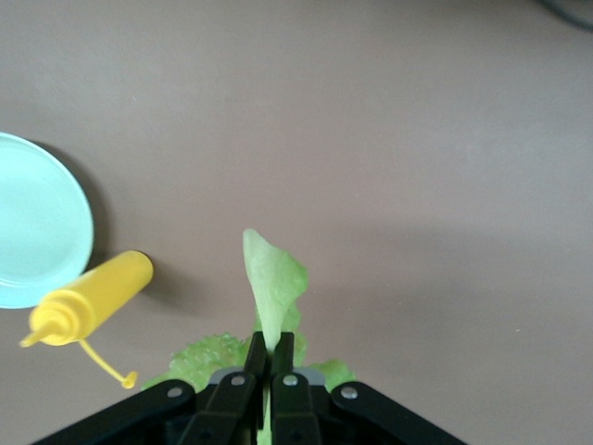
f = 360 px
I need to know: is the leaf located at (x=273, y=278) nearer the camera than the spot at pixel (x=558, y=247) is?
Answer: yes
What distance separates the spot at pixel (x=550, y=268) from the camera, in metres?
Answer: approx. 0.442 metres
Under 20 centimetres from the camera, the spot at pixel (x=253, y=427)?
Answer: yes
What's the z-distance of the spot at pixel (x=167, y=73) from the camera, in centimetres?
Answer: approx. 38.8 centimetres
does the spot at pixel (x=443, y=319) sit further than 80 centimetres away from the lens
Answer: no
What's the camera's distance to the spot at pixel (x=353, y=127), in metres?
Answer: approx. 0.405 metres
